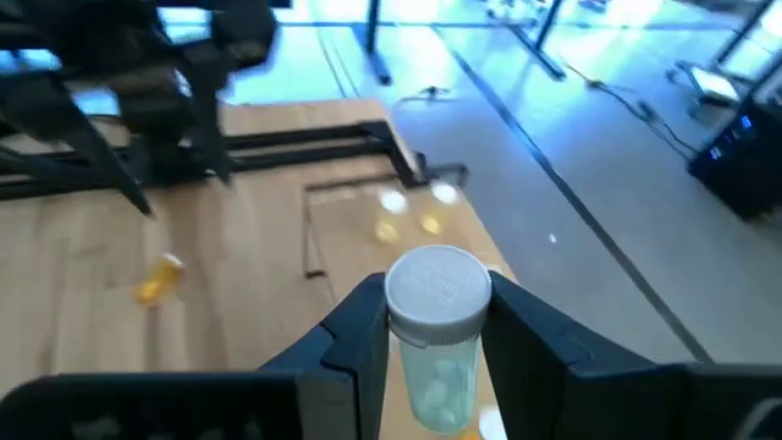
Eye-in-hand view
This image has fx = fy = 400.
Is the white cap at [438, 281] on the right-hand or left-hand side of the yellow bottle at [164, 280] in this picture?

right

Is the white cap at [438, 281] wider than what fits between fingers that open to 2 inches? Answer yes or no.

No

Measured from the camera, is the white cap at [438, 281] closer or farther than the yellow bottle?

closer

